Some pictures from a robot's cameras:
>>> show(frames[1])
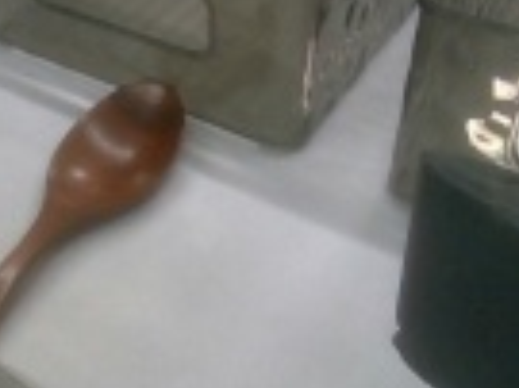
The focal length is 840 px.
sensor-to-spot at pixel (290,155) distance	31.4 centimetres
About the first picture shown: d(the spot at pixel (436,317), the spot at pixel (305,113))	20.8 centimetres
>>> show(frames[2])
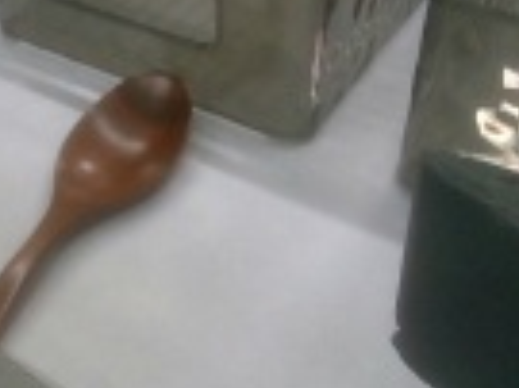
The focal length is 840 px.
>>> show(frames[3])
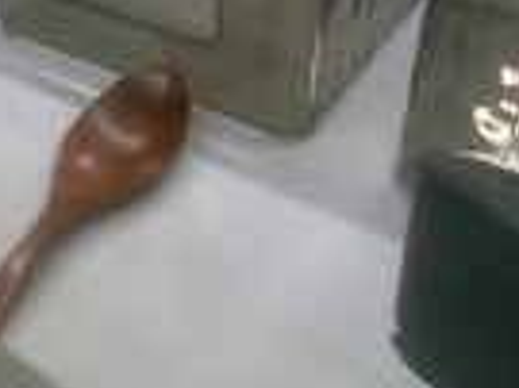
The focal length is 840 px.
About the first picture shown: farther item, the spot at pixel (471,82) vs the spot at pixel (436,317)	the spot at pixel (471,82)
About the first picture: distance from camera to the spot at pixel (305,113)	30.4 centimetres
